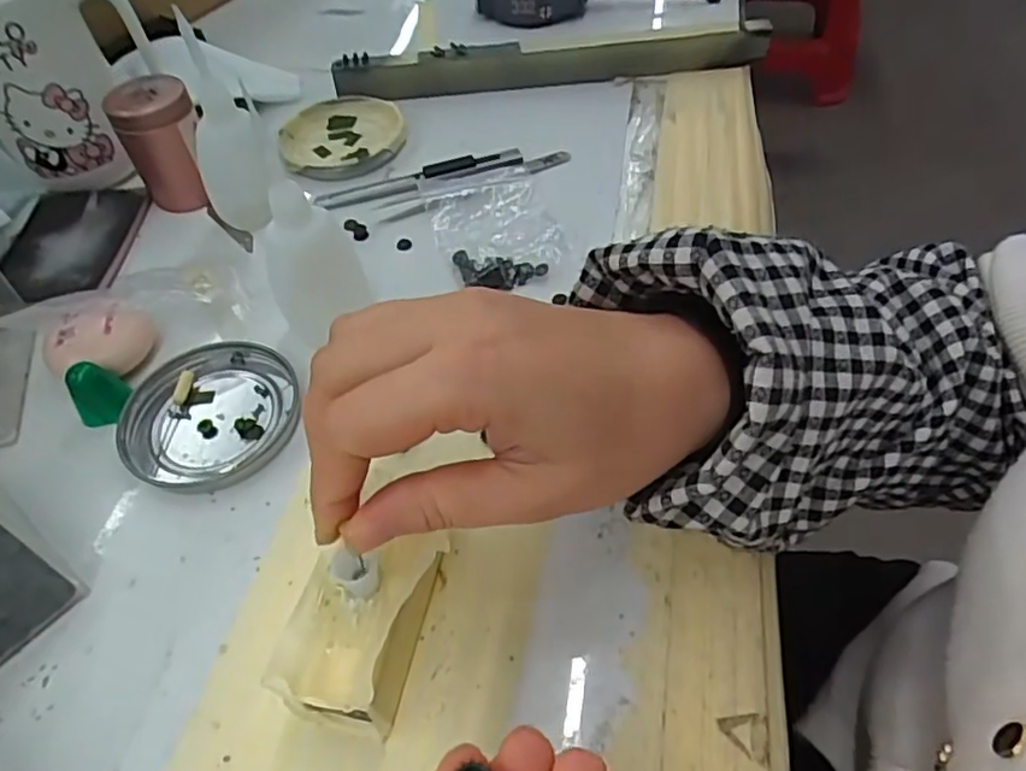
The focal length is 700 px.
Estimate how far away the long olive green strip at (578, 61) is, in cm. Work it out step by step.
Edge pixels: (334, 81), (769, 42)
Real span across the view ≈ 29.7 cm
Apparent span = √((769 - 334)² + (81 - 42)²) = 437 px
Depth = focal length · real span / apparent span = 700 · 29.7 / 437 = 47.6 cm
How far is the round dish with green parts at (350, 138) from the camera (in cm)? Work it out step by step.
Edge pixels: (279, 152), (406, 126)
Real span across the view ≈ 8.5 cm
Apparent span = √((406 - 279)² + (152 - 126)²) = 130 px
Depth = focal length · real span / apparent span = 700 · 8.5 / 130 = 45.8 cm
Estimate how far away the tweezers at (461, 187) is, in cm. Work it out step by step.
Edge pixels: (376, 219), (570, 154)
Real span across the view ≈ 12.2 cm
Apparent span = √((570 - 376)² + (219 - 154)²) = 205 px
Depth = focal length · real span / apparent span = 700 · 12.2 / 205 = 41.7 cm
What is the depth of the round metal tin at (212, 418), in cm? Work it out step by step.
Edge pixels: (120, 416), (300, 416)
Real span across the view ≈ 8.3 cm
Apparent span = 300 - 120 = 180 px
Depth = focal length · real span / apparent span = 700 · 8.3 / 180 = 32.3 cm
